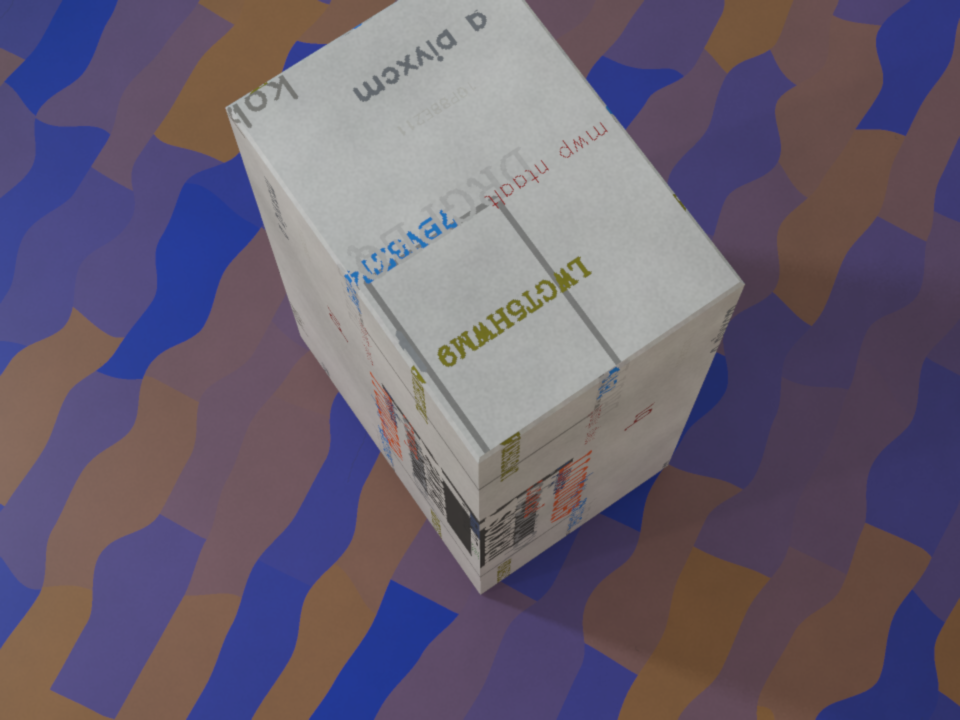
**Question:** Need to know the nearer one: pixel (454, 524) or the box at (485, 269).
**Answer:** The box at (485, 269)

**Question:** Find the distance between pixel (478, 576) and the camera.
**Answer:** Approx. 46.5 centimeters

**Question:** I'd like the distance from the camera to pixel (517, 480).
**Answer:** Approx. 38.0 centimeters

